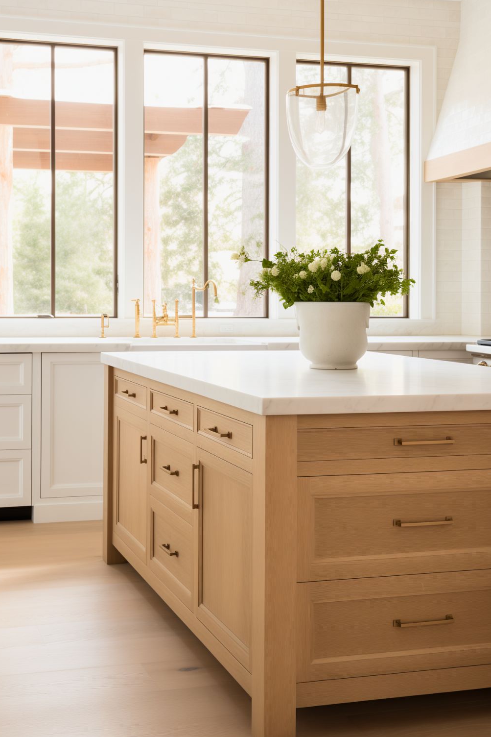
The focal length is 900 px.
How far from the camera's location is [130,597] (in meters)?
3.50

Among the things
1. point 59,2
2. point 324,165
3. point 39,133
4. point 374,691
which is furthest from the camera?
point 39,133

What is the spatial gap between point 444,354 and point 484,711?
3.17 m

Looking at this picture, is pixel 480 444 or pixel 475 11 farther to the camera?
pixel 475 11

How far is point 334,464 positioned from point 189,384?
0.62 m

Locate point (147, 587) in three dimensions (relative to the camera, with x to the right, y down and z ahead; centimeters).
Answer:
(-40, 88, 365)

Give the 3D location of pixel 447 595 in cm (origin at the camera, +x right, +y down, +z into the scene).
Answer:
(52, 59, 234)

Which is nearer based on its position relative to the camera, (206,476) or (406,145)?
(206,476)

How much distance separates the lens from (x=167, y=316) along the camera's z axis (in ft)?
18.5

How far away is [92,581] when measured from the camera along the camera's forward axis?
3.72 meters

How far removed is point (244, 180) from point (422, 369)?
398 cm

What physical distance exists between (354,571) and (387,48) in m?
4.74

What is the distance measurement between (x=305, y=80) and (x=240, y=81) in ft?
4.66

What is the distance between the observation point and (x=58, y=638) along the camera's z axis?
3.04m

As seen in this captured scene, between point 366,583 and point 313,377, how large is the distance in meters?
0.72

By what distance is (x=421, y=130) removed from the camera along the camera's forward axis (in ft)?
20.3

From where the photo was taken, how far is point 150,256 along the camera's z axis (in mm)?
7780

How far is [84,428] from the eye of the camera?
4842 millimetres

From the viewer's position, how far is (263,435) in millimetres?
2154

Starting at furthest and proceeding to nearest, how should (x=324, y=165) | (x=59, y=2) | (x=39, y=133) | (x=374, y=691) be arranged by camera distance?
(x=39, y=133), (x=59, y=2), (x=324, y=165), (x=374, y=691)

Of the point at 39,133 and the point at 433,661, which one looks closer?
the point at 433,661

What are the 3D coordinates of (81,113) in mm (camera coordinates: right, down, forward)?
(-1235, -1918, 6782)

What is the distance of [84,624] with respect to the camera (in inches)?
125
